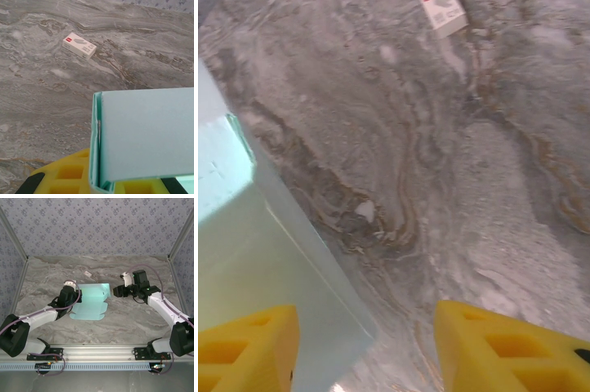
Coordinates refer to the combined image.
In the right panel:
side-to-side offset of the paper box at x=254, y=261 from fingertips My estimate is 3 centimetres to the left.
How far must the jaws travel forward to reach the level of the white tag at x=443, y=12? Estimated 29 centimetres.
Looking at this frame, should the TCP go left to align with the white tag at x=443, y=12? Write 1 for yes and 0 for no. 0
